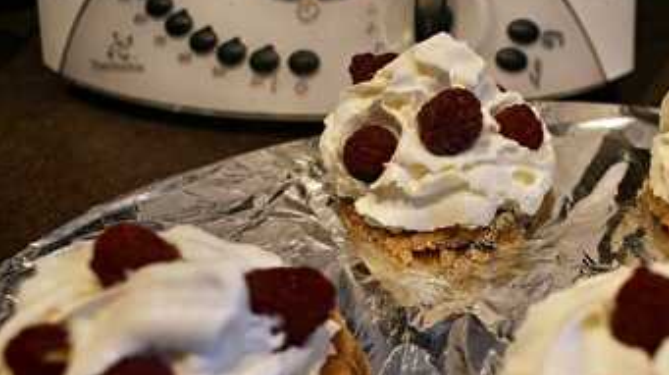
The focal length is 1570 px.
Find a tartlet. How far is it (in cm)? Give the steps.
Pixel: (434, 156)
Edges: (350, 87), (524, 228)
Size in the image = √((524 − 350)² + (228 − 87)²) = 224 px
Real size ≈ 6.9 cm
Depth = focal length × real size ÷ size in the image = 1570 × 6.9 ÷ 224 = 48.4 cm
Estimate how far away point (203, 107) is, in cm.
51.6
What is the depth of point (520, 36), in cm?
51.4
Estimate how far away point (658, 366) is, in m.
0.374
